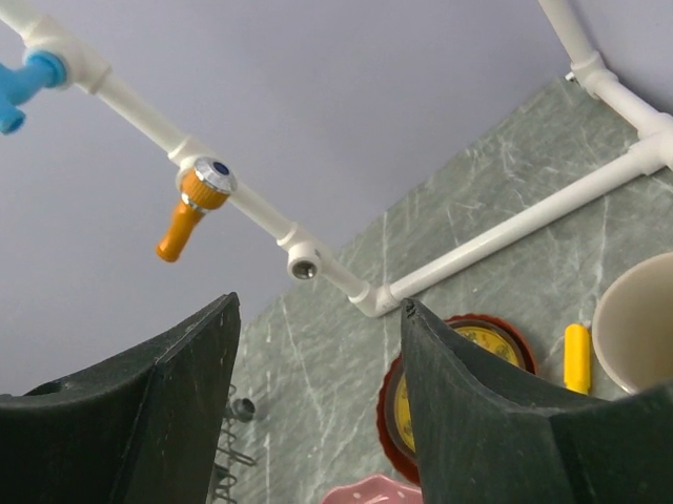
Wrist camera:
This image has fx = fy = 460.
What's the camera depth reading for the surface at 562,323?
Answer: 42.1 centimeters from the camera.
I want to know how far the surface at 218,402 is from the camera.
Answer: Depth: 12.2 centimeters.
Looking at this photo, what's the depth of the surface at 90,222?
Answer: The surface at 90,222 sits about 71.9 centimeters away.
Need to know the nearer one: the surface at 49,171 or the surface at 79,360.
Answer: I'd say the surface at 49,171.
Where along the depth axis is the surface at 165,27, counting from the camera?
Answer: Estimated at 58.4 centimeters.
